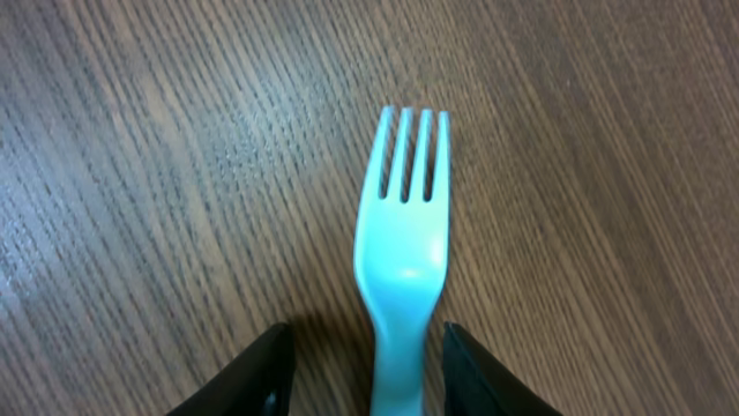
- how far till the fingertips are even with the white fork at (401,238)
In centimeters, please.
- 2.1 centimeters
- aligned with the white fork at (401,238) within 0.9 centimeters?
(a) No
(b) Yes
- a
